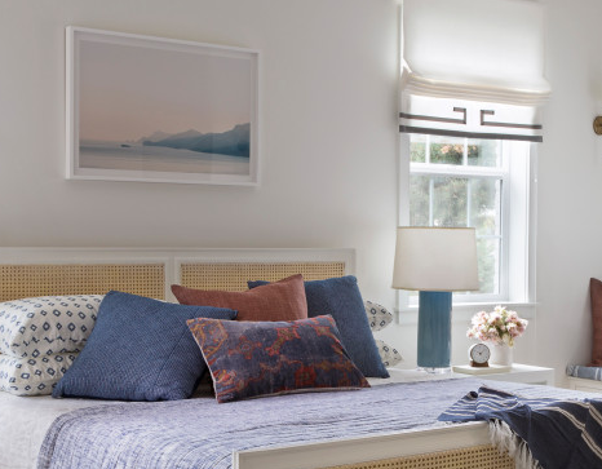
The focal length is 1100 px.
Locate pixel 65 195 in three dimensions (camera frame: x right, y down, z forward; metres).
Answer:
(-0.90, -0.15, 4.23)

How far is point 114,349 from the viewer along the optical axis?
3.59 m

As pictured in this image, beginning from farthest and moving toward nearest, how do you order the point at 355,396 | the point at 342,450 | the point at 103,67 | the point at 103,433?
the point at 103,67
the point at 355,396
the point at 103,433
the point at 342,450

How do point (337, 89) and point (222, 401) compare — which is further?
point (337, 89)

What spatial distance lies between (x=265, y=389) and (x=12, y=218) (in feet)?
4.10

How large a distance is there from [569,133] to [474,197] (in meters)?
0.73

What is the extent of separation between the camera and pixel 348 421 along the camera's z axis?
3.01 m

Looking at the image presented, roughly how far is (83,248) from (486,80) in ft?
7.47

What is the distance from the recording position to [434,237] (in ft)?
15.7

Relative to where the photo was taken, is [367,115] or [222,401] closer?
[222,401]

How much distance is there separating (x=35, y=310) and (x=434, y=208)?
7.75ft

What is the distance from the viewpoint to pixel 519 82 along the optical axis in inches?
219

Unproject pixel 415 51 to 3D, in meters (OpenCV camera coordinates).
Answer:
(0.54, -0.85, 5.18)

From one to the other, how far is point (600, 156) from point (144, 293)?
2.92 metres

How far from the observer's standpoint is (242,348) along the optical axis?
11.7ft

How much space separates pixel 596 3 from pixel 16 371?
3875 millimetres

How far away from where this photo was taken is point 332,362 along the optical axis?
3716 mm

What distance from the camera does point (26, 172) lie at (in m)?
4.14

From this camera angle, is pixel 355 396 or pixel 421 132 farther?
pixel 421 132

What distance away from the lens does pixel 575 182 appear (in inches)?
233

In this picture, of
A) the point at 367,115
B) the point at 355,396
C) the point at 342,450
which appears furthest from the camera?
the point at 367,115

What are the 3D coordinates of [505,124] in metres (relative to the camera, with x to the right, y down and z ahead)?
(1.03, -0.55, 5.55)

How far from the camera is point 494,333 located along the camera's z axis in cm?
488
